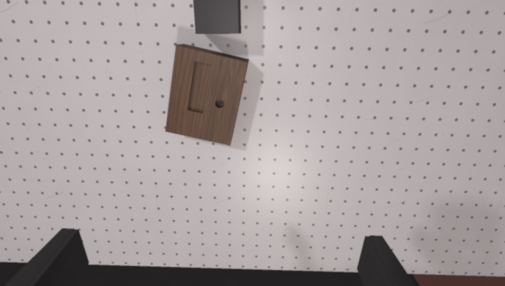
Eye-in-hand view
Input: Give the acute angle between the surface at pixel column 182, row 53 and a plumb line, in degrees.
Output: Approximately 90°
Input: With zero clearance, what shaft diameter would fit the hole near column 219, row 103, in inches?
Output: Approximately 0.3 inches
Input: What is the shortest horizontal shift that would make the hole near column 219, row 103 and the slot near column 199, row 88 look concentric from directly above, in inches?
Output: Approximately 0.8 inches
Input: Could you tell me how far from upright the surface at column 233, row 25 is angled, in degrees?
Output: Approximately 90°
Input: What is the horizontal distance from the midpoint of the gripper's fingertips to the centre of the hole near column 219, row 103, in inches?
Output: Approximately 1.0 inches
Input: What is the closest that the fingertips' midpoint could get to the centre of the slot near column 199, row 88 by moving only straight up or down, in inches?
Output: Approximately 1.8 inches
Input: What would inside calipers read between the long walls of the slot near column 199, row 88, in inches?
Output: Approximately 0.5 inches
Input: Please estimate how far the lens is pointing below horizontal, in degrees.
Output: Approximately 69°
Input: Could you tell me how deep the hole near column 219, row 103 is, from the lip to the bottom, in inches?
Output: Approximately 0.3 inches
